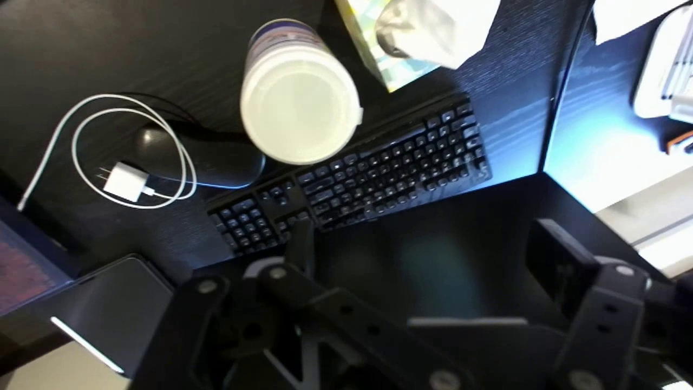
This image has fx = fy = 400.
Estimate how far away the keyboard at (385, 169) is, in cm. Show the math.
Real span ≈ 42.1 cm
Opposite edges: (220, 234), (481, 133)
Span in pixels = √((481 − 220)² + (234 − 133)²) = 280 px
Distance = focal length × real span ÷ span in pixels = 400 × 42.1 ÷ 280 = 60.1 cm
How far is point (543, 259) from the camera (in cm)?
14.9
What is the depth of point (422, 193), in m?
0.62
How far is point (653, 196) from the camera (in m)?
0.81
